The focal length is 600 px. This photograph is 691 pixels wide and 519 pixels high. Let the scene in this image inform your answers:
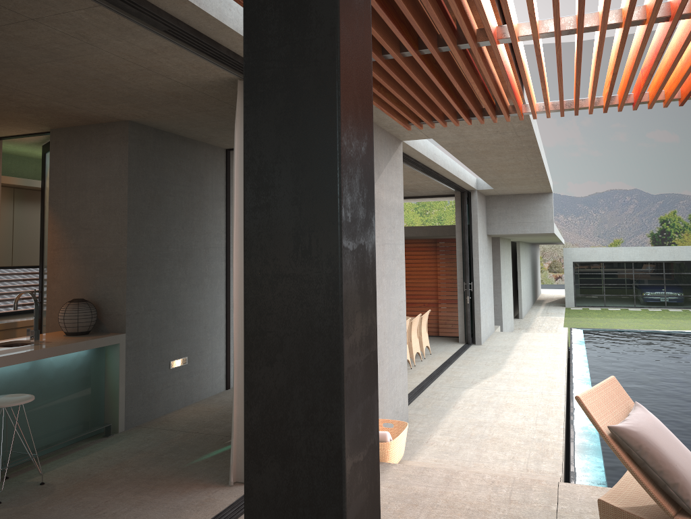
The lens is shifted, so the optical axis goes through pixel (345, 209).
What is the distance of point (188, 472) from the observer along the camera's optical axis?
4.48 meters

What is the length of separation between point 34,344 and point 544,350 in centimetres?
952

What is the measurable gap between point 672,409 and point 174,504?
242 inches

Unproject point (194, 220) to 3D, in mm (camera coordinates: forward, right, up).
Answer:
(6757, -1717, -127)

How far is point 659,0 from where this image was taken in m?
2.74

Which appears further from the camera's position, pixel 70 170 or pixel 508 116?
pixel 70 170

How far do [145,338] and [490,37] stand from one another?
445cm

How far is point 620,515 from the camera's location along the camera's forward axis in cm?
316

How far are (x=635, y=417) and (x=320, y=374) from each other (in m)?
3.40

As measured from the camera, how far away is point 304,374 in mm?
657

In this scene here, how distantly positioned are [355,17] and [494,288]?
650 inches

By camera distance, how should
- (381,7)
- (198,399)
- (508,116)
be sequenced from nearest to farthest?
(381,7) < (508,116) < (198,399)

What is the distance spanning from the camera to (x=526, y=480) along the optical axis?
168 inches

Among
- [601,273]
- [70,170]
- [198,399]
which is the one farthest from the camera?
[601,273]

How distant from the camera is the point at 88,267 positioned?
5.87 meters

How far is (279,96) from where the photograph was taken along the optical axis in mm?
691

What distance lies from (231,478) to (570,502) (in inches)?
90.3

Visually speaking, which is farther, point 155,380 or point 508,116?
point 155,380

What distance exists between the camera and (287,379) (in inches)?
26.1

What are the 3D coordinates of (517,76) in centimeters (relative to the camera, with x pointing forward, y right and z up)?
(457, 132, 102)

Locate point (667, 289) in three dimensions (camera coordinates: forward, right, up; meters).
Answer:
(26.67, 14.38, -3.58)

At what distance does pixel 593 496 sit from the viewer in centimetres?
399

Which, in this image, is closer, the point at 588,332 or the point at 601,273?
the point at 588,332
